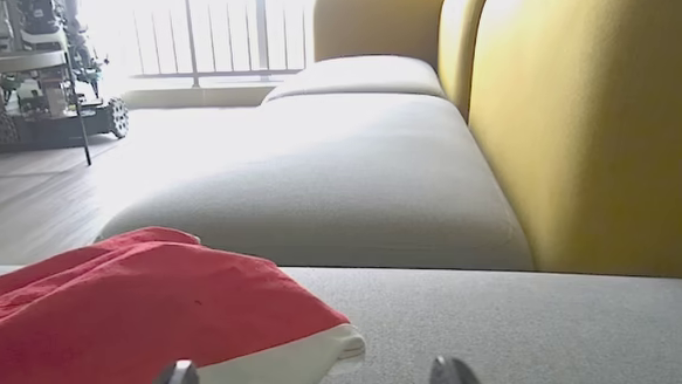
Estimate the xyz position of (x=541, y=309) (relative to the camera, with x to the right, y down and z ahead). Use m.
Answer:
(0.146, 0.085, 0.422)

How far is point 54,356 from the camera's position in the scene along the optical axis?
264 millimetres

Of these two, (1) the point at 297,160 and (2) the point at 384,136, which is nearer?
(1) the point at 297,160

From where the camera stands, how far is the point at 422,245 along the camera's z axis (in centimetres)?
70.8

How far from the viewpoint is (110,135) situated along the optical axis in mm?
3195

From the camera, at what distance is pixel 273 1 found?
4130mm

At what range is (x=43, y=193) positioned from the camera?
2194 mm

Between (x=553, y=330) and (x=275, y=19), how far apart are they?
399.2 cm

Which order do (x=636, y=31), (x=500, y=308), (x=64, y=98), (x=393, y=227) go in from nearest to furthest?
(x=500, y=308) → (x=636, y=31) → (x=393, y=227) → (x=64, y=98)

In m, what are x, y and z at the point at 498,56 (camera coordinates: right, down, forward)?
(0.297, -0.247, 1.198)

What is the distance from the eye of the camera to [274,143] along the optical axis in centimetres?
109.7

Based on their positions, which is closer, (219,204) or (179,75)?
(219,204)

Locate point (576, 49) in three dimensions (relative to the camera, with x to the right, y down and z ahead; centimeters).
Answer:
(25.1, -14.7, 68.3)

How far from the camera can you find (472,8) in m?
1.790

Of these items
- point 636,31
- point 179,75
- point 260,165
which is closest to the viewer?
point 636,31

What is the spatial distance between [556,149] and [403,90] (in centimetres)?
120.3

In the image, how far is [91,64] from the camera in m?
3.110

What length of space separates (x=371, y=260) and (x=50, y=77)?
2.963 metres

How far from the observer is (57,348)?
0.266 metres

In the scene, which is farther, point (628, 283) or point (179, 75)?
point (179, 75)

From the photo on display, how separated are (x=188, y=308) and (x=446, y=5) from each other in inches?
101.01

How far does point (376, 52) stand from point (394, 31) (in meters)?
0.122

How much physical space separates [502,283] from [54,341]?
0.341 m
